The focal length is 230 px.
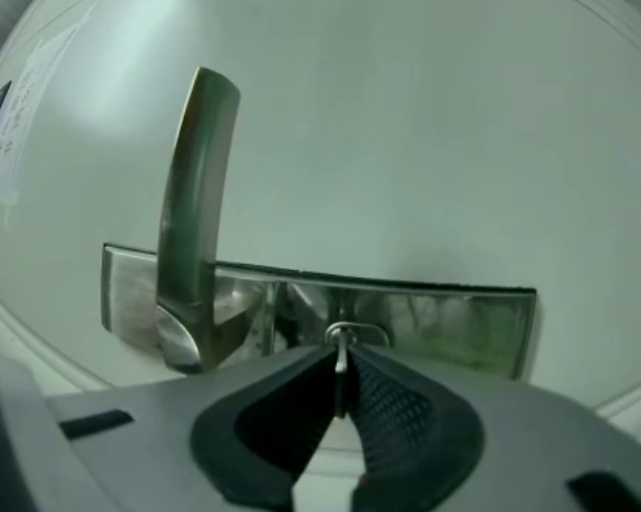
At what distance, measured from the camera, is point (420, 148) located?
133mm

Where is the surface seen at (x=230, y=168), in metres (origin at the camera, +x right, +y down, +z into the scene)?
(-0.061, -0.058, 0.147)

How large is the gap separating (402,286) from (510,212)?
0.09 meters

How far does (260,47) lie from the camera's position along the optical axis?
14.3 cm

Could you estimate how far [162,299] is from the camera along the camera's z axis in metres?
0.08

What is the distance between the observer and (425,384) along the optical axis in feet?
0.21

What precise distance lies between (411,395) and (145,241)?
0.19 meters

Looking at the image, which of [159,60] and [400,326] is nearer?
[400,326]

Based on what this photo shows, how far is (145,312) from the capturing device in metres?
0.15

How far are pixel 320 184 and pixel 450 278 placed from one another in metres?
0.10

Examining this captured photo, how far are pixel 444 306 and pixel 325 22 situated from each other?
0.23 metres

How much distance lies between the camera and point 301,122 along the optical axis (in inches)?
5.53

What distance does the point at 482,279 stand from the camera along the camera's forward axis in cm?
13.0

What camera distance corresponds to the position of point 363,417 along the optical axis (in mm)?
92

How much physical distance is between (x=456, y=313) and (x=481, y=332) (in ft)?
0.08

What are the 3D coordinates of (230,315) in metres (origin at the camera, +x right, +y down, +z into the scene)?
(-0.051, 0.034, 0.130)

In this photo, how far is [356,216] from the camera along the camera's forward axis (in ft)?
0.46

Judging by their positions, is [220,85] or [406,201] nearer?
[220,85]

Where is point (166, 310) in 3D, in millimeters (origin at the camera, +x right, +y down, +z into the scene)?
(-59, 22, 82)

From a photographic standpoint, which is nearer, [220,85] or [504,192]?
[220,85]

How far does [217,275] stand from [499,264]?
181 mm

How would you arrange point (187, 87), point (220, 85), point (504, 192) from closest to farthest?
point (220, 85), point (504, 192), point (187, 87)

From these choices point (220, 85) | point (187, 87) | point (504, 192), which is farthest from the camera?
point (187, 87)
